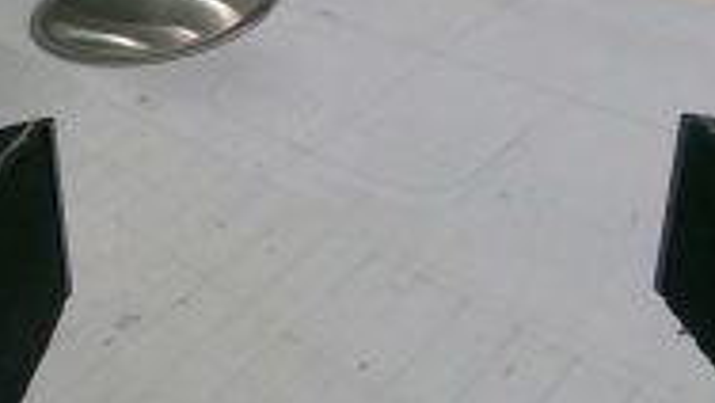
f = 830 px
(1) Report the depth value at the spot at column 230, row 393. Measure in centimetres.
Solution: Looks like 25.9 centimetres.
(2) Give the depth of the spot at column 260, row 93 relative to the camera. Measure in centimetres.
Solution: 39.4 centimetres.
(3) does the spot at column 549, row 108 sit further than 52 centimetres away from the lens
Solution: nope
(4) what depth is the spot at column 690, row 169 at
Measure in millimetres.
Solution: That's 100 millimetres.
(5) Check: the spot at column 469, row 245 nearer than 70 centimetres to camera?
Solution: yep
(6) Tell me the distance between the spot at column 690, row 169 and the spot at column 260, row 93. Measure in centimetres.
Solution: 31.0 centimetres or so.
